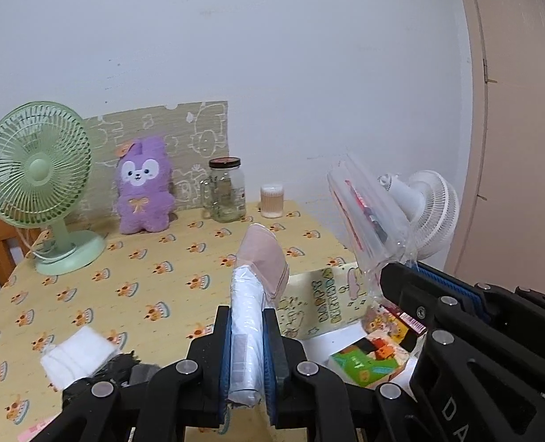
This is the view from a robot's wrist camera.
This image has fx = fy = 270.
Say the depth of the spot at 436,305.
Approximately 8.3 cm.
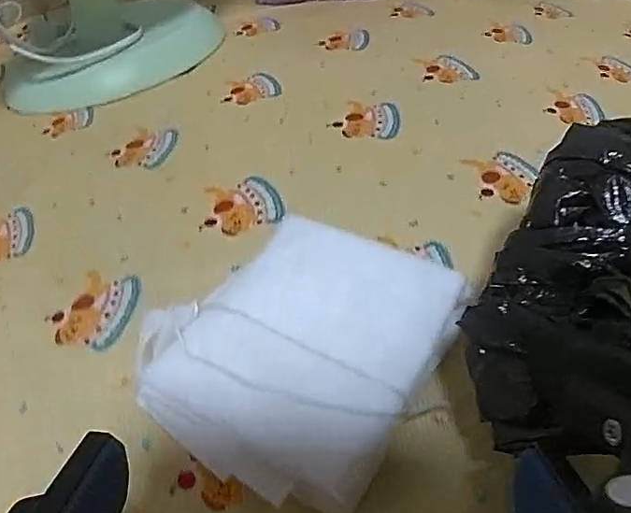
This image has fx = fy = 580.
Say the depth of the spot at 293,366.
Approximately 14.7 cm.
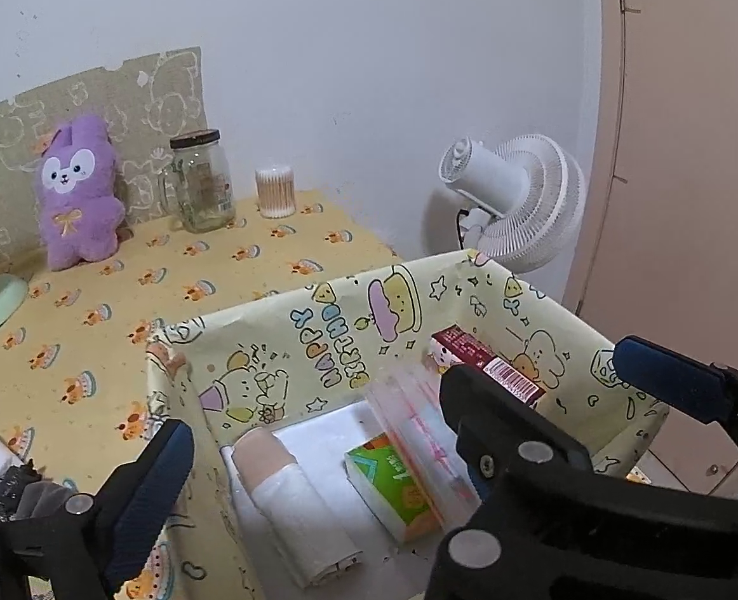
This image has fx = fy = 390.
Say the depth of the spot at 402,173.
Approximately 76.8 cm.
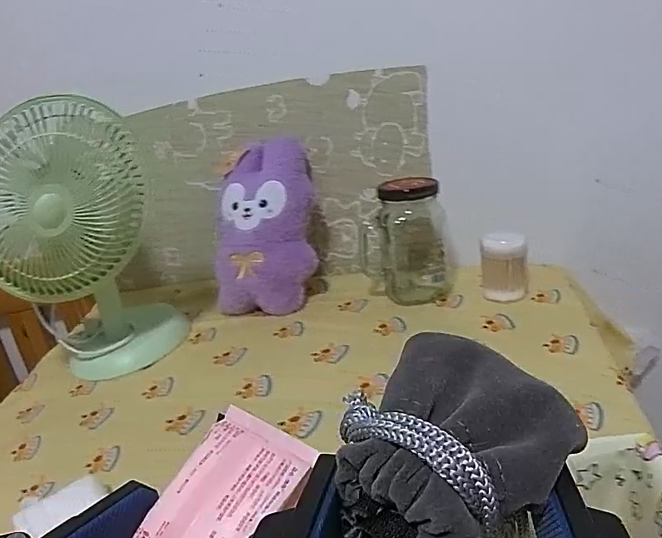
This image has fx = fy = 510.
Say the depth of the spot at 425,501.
Approximately 8.6 cm.
